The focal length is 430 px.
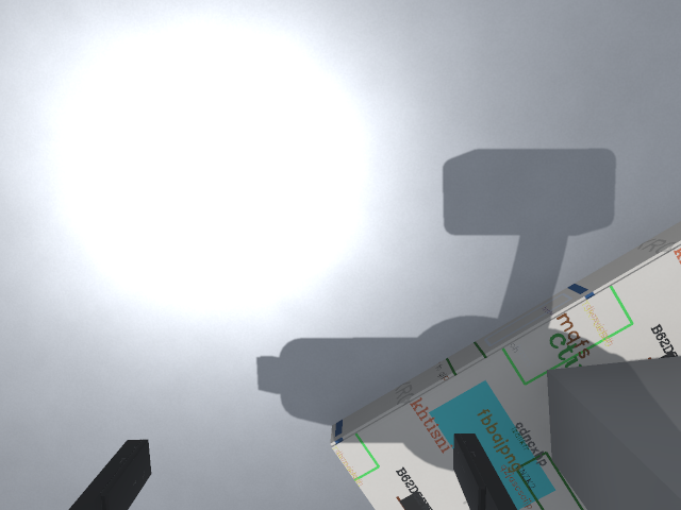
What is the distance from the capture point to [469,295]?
0.525 ft

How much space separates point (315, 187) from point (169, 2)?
7.9 centimetres

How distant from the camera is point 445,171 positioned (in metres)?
0.153

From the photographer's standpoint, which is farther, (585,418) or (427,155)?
(427,155)

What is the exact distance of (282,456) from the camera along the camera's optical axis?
0.173 meters

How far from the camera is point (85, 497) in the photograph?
0.277 feet

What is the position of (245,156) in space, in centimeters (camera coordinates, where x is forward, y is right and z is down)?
(15.5, -3.4, -3.5)

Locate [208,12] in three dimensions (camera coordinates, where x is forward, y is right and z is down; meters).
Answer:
(0.148, -0.045, -0.083)

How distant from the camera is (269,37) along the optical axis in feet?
0.486

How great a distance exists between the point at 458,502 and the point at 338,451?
0.048 meters

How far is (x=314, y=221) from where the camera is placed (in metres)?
0.158

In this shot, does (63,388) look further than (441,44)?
Yes

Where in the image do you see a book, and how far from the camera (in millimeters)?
(513,388), 151 millimeters

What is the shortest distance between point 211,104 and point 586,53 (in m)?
0.129

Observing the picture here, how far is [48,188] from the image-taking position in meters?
0.159

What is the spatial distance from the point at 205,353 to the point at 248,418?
0.101ft

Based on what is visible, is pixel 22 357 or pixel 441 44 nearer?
pixel 441 44

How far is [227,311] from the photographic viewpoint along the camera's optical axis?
164mm
